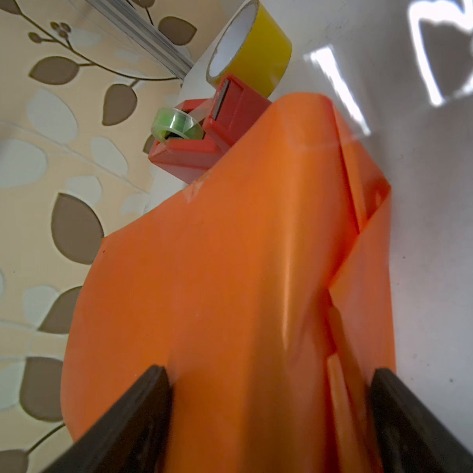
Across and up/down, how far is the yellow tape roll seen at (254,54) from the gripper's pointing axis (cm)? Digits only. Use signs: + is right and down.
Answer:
[-1.4, -12.1]
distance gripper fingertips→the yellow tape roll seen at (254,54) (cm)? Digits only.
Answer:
27.0
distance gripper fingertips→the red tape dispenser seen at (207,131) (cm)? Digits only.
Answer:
16.9
